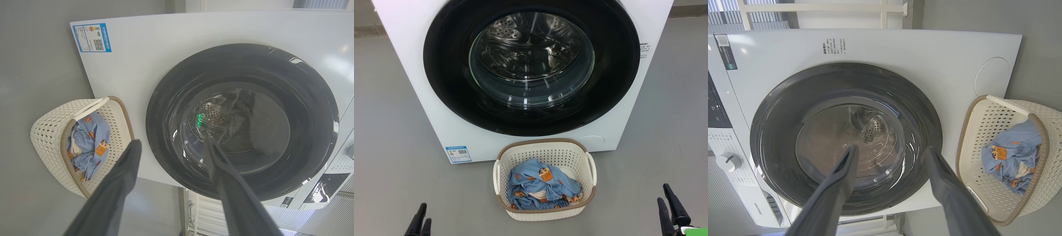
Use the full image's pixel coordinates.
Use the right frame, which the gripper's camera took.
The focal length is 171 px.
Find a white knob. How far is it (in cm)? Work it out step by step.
Pixel: (729, 161)
Opposite edges: (719, 167), (738, 154)
Size in the image = sqrt((738 - 719)**2 + (167 - 154)**2) = 23 px
Actual size ~ 5.3 cm
Depth = focal length * actual size / size in the image = 171 * 5.3 / 23 = 39.4 cm
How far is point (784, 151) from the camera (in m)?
0.403
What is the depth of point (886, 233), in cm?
154.6
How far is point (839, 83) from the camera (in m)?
0.330
